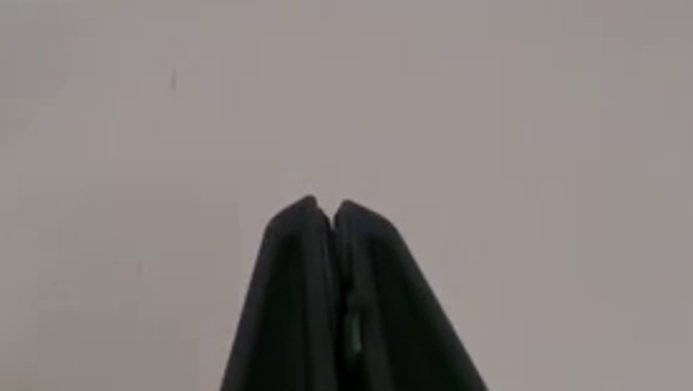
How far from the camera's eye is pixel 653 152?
0.404m

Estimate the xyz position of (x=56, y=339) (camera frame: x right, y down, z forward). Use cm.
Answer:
(-13.1, 6.5, 36.2)

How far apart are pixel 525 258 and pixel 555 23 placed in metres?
0.156

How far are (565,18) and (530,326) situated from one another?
0.195 m

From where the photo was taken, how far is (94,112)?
1.466ft

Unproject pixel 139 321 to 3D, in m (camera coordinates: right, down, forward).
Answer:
(-0.093, 0.057, 0.363)

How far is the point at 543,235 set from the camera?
14.88 inches

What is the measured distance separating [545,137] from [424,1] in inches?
4.73

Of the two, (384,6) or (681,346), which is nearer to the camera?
(681,346)

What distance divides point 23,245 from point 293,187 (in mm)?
136

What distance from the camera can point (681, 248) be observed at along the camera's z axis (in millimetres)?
370

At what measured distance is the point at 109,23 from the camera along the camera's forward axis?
1.609ft

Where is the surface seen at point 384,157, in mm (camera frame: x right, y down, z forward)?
(18, -18, 414)

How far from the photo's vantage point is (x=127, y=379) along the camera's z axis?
1.136 ft

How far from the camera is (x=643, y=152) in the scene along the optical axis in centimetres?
40.5

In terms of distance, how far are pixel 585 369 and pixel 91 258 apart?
22.7cm

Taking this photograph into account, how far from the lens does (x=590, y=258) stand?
37.0cm

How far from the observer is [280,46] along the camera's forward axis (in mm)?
468

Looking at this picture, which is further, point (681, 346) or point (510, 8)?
point (510, 8)

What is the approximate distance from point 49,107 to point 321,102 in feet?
0.498
